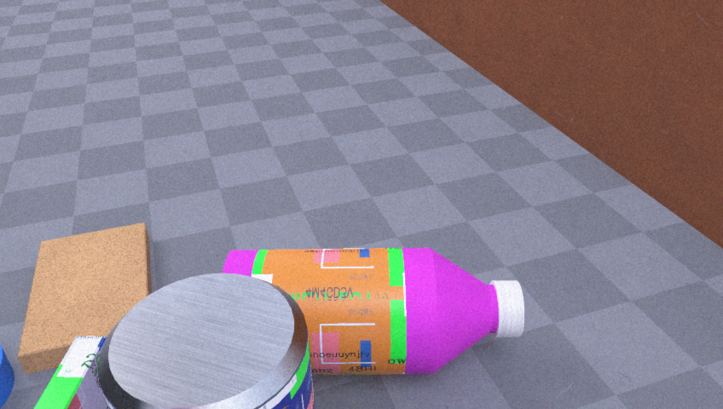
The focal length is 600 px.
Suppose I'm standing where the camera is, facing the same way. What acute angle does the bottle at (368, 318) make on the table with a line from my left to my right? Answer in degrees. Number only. 0
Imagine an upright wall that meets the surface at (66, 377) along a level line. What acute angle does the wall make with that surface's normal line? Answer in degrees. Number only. 0
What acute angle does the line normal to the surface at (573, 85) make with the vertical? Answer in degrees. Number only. 90
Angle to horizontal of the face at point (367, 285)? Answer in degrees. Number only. 24
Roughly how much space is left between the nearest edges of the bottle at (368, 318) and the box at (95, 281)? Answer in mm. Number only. 52
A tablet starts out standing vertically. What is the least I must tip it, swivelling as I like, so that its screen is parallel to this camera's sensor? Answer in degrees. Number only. 34
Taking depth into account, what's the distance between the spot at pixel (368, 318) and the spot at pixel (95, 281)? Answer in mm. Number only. 190
